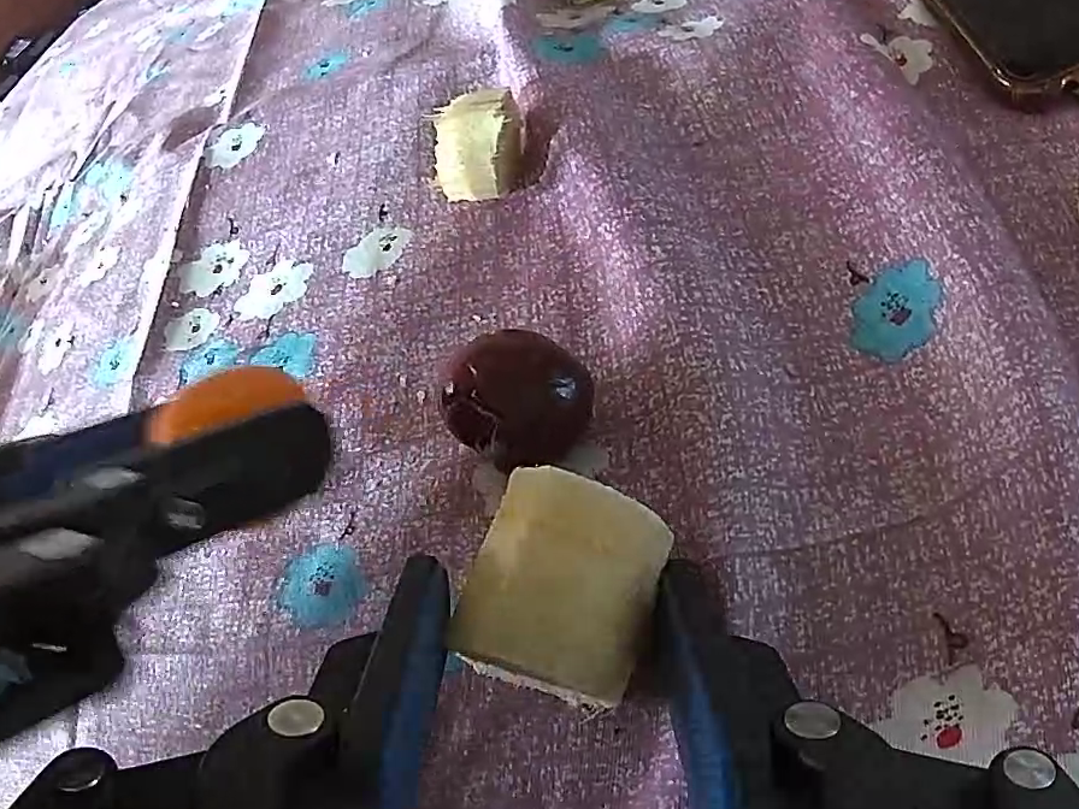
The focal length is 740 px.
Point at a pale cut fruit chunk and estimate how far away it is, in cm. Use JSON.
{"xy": [561, 597], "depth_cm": 10.0}
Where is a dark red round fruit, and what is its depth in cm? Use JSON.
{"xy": [518, 395], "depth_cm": 13.4}
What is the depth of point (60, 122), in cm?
38.1
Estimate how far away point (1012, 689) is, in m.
0.092
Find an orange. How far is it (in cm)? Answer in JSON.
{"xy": [224, 393], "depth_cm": 12.6}
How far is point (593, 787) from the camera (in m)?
0.109
